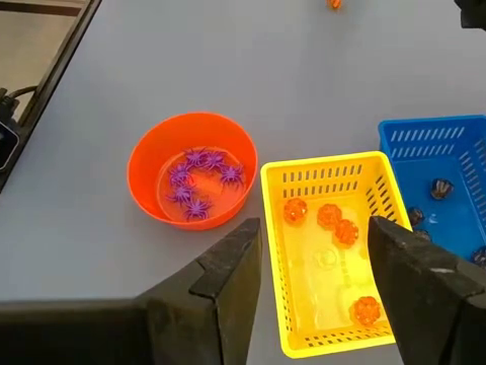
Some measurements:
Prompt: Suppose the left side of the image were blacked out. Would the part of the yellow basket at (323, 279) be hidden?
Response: no

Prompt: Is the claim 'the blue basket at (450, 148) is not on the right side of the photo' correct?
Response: no

